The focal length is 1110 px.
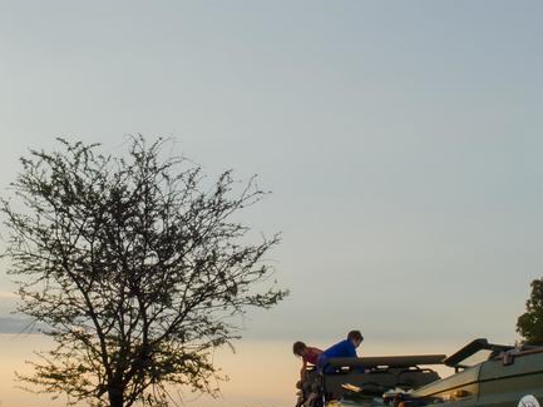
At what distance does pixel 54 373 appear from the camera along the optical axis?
884 inches

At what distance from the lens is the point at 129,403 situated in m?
22.3

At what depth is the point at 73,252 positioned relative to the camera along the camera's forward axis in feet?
74.6

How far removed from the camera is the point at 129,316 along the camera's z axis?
73.6 feet

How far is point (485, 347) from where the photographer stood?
1059cm

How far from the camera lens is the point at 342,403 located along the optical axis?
12833mm

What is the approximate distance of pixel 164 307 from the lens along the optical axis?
2270 centimetres

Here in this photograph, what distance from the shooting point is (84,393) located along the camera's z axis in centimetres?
2230
